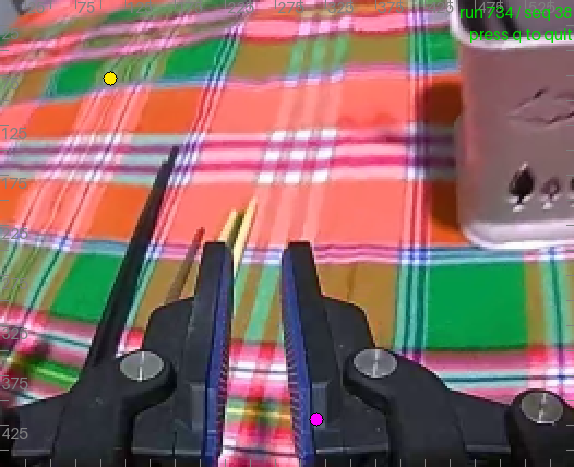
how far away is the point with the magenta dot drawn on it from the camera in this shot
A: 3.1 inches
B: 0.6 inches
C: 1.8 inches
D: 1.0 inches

A

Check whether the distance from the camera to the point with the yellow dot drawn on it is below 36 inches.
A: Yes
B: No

A

